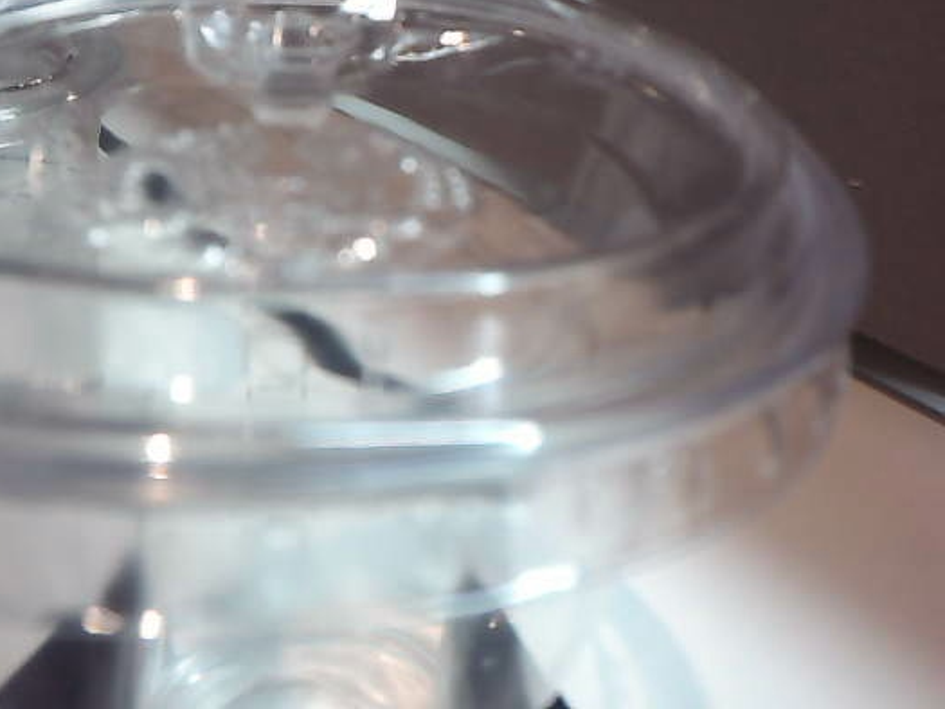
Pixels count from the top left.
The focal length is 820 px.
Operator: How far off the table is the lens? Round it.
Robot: 7 in
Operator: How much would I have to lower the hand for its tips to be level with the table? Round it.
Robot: 3 in
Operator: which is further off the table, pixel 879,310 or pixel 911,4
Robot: pixel 911,4
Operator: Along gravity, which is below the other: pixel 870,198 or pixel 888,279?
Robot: pixel 888,279
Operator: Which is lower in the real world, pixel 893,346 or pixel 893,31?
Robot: pixel 893,346
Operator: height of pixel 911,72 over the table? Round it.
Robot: 4 in
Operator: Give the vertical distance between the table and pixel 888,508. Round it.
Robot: 0 in
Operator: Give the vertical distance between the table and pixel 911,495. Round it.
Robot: 0 in
